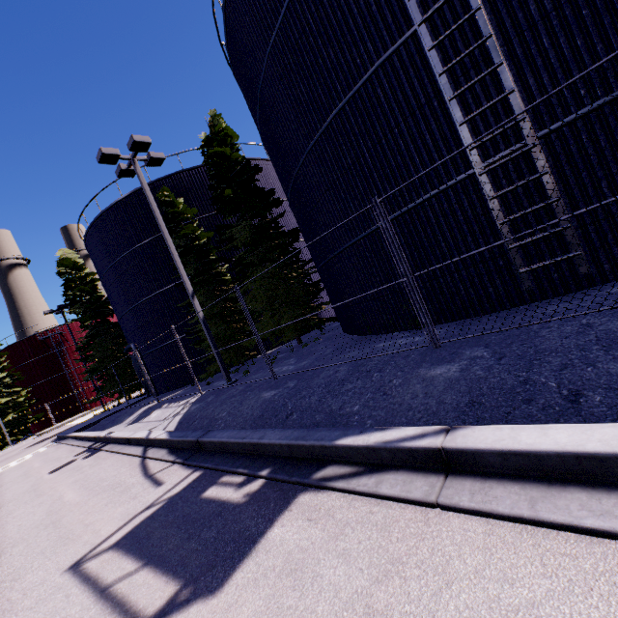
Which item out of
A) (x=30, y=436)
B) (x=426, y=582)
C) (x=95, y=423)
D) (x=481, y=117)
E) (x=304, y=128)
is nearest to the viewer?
(x=426, y=582)

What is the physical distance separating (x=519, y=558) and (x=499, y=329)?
4.07m

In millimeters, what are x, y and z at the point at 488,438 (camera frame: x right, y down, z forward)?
(1489, 1080, 2568)

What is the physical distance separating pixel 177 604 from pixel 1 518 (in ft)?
28.2

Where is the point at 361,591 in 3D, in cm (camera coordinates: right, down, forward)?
(35, 189, 207)

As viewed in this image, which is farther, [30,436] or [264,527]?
[30,436]

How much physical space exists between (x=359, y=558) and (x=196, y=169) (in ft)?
68.9

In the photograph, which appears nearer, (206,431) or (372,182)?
(206,431)

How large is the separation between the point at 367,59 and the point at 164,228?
9300mm

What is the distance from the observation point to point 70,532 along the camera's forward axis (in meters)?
5.02

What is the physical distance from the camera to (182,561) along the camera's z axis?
313cm

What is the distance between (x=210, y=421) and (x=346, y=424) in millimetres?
5214

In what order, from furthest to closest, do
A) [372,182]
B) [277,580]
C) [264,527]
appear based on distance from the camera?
[372,182]
[264,527]
[277,580]

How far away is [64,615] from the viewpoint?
3.08 metres

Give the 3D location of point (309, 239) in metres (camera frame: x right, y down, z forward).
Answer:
(0.02, -2.70, 12.10)

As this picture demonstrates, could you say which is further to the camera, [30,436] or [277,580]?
[30,436]

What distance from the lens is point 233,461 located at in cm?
491

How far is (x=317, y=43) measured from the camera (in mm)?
7746

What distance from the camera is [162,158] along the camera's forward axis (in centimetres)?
1309

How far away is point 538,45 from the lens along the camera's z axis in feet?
17.5

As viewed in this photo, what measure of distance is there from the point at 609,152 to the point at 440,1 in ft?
13.1

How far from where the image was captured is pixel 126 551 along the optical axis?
3.75 metres

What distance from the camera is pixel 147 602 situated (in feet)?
9.14
